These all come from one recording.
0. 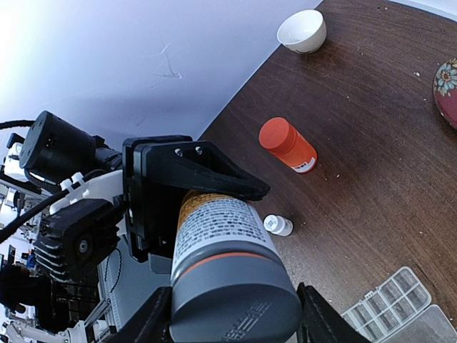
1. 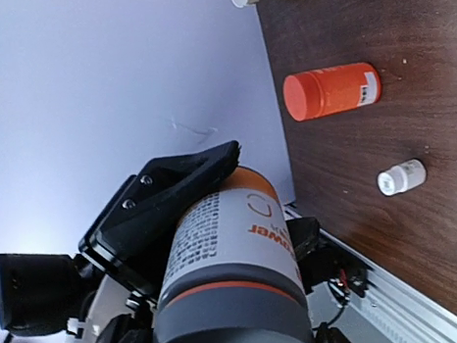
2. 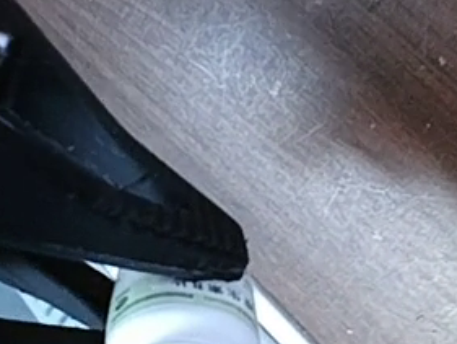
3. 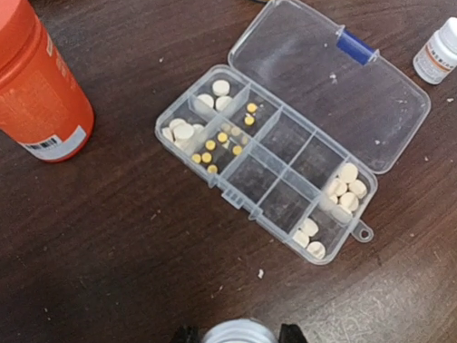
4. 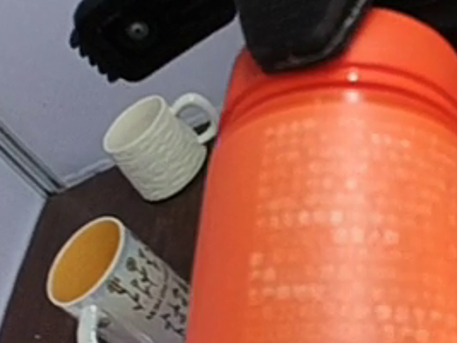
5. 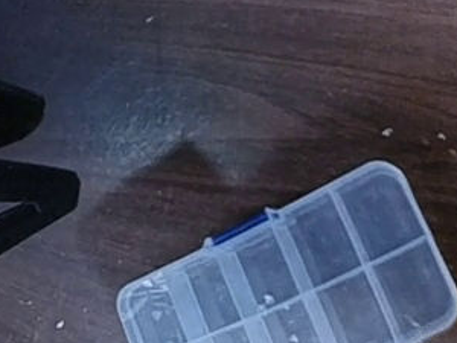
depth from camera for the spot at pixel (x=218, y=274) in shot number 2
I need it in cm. From where the picture was taken, the spot at pixel (x=218, y=274) in shot number 2 is about 10.4 cm away.
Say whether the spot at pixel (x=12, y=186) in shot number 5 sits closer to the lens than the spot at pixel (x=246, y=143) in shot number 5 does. yes
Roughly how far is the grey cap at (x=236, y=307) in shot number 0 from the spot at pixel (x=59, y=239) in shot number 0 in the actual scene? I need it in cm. Between the grey cap at (x=236, y=307) in shot number 0 and the spot at pixel (x=59, y=239) in shot number 0, the distance is 8.8 cm.
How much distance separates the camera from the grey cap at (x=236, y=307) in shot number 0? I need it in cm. The grey cap at (x=236, y=307) in shot number 0 is at a depth of 7.2 cm.
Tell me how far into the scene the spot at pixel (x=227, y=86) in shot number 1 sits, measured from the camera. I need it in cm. The scene depth at the spot at pixel (x=227, y=86) in shot number 1 is 69.0 cm.
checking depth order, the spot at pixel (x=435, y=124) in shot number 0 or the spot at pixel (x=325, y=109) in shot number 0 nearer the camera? Of the spot at pixel (x=325, y=109) in shot number 0 and the spot at pixel (x=435, y=124) in shot number 0, the one nearer the lens is the spot at pixel (x=435, y=124) in shot number 0.
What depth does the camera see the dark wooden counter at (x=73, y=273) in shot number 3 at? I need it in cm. Looking through the camera, the dark wooden counter at (x=73, y=273) in shot number 3 is about 15.9 cm away.
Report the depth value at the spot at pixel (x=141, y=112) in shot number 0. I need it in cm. From the lens, the spot at pixel (x=141, y=112) in shot number 0 is about 60.5 cm away.
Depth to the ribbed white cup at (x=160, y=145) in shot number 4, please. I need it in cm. Relative to the camera, the ribbed white cup at (x=160, y=145) in shot number 4 sits at a depth of 64.4 cm.
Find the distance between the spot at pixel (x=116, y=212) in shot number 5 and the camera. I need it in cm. The scene depth at the spot at pixel (x=116, y=212) in shot number 5 is 24.1 cm.
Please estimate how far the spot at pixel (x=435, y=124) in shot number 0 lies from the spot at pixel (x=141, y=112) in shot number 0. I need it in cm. The 3D distance between the spot at pixel (x=435, y=124) in shot number 0 and the spot at pixel (x=141, y=112) in shot number 0 comes to 64.8 cm.
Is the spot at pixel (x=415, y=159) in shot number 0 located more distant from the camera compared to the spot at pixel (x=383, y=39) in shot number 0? no
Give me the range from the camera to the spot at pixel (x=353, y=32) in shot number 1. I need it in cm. The picture puts the spot at pixel (x=353, y=32) in shot number 1 at a depth of 37.2 cm.
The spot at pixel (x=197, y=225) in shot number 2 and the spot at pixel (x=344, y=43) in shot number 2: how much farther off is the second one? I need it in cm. The camera's distance to the spot at pixel (x=344, y=43) in shot number 2 is greater than its distance to the spot at pixel (x=197, y=225) in shot number 2 by 10.4 cm.
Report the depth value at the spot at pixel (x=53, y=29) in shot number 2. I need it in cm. Looking through the camera, the spot at pixel (x=53, y=29) in shot number 2 is about 28.1 cm away.
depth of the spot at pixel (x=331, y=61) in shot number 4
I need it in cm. The spot at pixel (x=331, y=61) in shot number 4 lies at roughly 9.0 cm from the camera.
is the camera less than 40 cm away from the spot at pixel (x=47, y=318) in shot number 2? yes
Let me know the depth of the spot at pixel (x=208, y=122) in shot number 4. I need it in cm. Along the camera's viewing axis, the spot at pixel (x=208, y=122) in shot number 4 is 70.3 cm out.
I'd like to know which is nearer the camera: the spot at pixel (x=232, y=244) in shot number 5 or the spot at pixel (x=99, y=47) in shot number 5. Looking at the spot at pixel (x=232, y=244) in shot number 5 and the spot at pixel (x=99, y=47) in shot number 5, what sits nearer the lens is the spot at pixel (x=232, y=244) in shot number 5.
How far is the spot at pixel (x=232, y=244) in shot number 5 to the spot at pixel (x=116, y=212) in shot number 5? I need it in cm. The segment joining the spot at pixel (x=232, y=244) in shot number 5 and the spot at pixel (x=116, y=212) in shot number 5 has a length of 6.8 cm.
